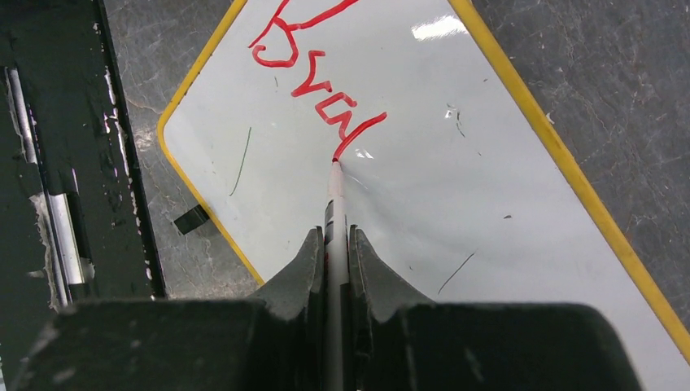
The segment joining the surface at (201, 80) and the surface at (57, 197) has a length of 6.3 inches.
In this image, the depth of the surface at (201, 80) is roughly 8.3 inches.
The front-to-back separation from the surface at (603, 287) back to the surface at (57, 197) is 4.5 inches.
The distance from the camera to the surface at (309, 293) comes out to 3.2 inches.
Taking the surface at (344, 296) as the reference, the surface at (134, 279) is farther away by 6.5 inches.
Between the surface at (309, 293) and the surface at (344, 296), the distance is 1.0 inches.
The surface at (586, 170) sits 12.6 inches from the camera.
